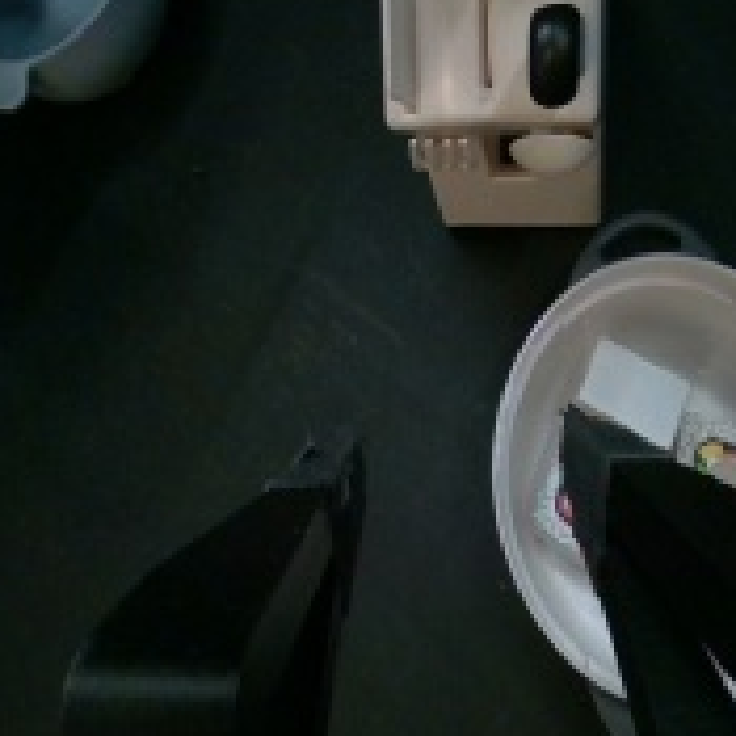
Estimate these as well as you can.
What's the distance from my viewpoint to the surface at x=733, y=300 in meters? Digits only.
0.213
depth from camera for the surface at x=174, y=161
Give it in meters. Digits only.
0.381
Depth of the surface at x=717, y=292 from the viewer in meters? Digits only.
0.216
